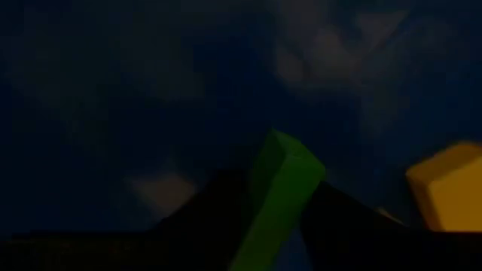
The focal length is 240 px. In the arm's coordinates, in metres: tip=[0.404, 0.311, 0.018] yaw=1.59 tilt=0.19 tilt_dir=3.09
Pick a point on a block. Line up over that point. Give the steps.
Block: pixel (275, 196)
Spot straight below the gripper: (265, 180)
Offset right in the image ≈ 0.001 m
Offset up in the image ≈ 0.003 m
Image right, in the arm's axes = (cos(yaw), sin(yaw)) = (cos(1.59), sin(1.59)) = (-0.019, 1.000)
Image up, in the arm's axes = (-sin(yaw), cos(yaw)) = (-1.000, -0.019)
Move = offset right * image right + offset up * image up = 0.001 * (-0.019, 1.000) + 0.003 * (-1.000, -0.019) = (-0.003, 0.001) m
Target = tip + move = (0.404, 0.311) + (-0.003, 0.001) = (0.401, 0.312) m
Distance to move = sqrt((-0.003)^2 + 0.001^2) = 0.003 m
Lined up already (within 0.02 m)? 0.003 < 0.02, so yes
